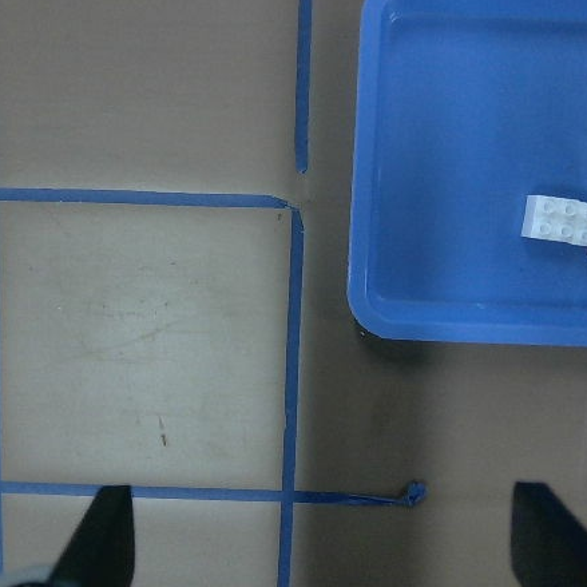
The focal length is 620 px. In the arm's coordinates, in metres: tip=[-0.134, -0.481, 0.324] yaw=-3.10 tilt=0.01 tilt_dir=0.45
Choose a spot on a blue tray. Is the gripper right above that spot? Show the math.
Blue tray: pixel (512, 84)
Where the gripper would land: (298, 295)
Offset right in the picture ≈ 0.164 m
Offset up in the picture ≈ 0.159 m
Picture right, in the arm's axes = (cos(yaw), sin(yaw)) = (cos(-3.10), sin(-3.10)) = (-0.999, -0.042)
Picture up, in the arm's axes = (-sin(yaw), cos(yaw)) = (0.042, -0.999)
Move = offset right × picture right + offset up × picture up = 0.164 × (-0.999, -0.042) + 0.159 × (0.042, -0.999) = (-0.157, -0.166) m
Goal = tip + move = (-0.134, -0.481) + (-0.157, -0.166) = (-0.291, -0.647) m
Distance to move = √((-0.157)² + (-0.166)²) = 0.228 m
Lined up (within 0.02 m)? 0.228 ≥ 0.02, so no
